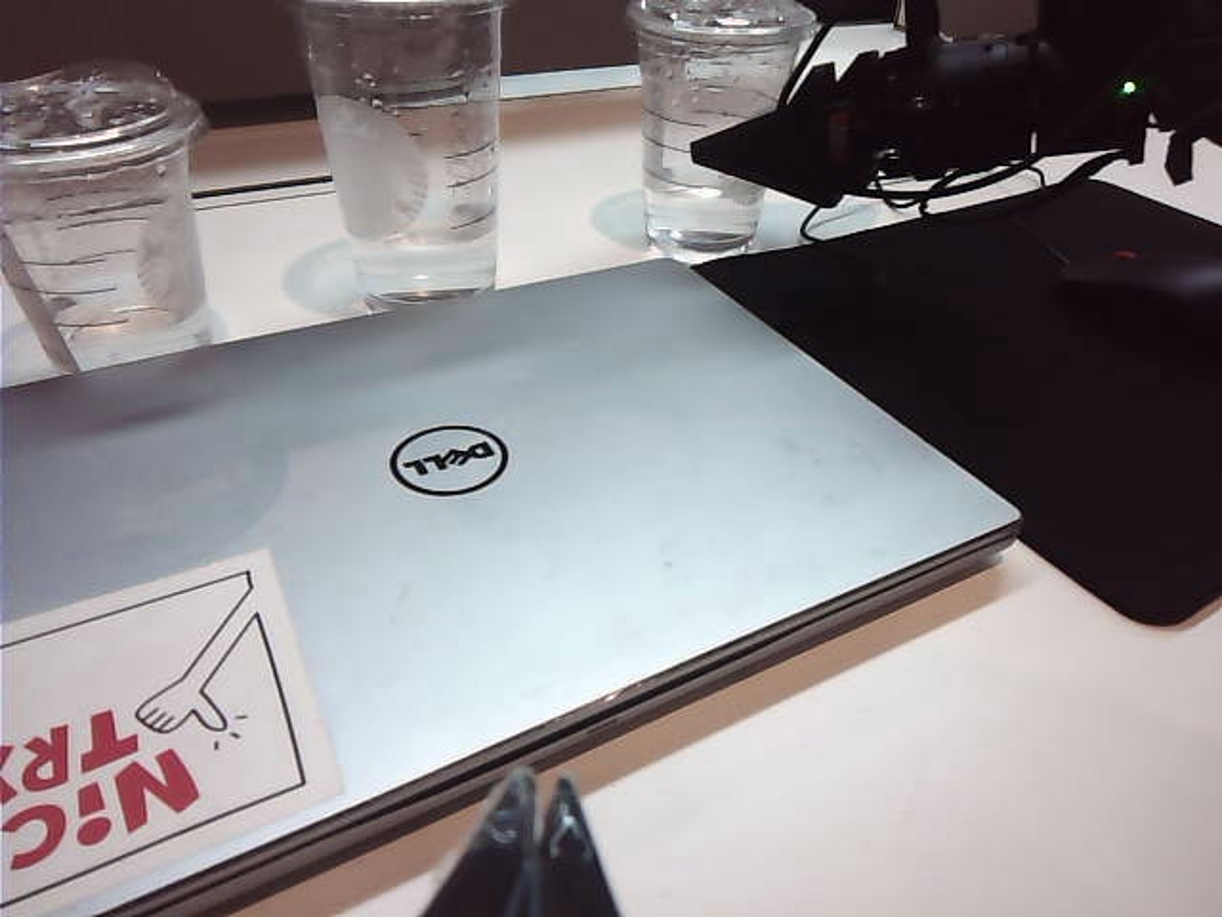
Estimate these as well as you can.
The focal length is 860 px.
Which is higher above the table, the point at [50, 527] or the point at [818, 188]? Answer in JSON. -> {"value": "point at [818, 188]"}
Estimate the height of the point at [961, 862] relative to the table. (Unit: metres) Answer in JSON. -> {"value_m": 0.000}
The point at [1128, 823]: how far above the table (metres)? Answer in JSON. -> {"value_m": 0.000}
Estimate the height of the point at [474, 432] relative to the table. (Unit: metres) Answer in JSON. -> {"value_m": 0.020}
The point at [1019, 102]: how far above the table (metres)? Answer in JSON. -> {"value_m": 0.110}
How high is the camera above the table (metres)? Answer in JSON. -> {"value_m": 0.207}
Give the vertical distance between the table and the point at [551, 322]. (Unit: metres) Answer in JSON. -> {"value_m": 0.019}
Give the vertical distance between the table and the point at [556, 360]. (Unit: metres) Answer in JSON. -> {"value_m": 0.019}
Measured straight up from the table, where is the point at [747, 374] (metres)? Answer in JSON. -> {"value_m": 0.019}
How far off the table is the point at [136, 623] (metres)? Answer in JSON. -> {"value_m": 0.019}
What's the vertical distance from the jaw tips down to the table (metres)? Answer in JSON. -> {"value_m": 0.119}
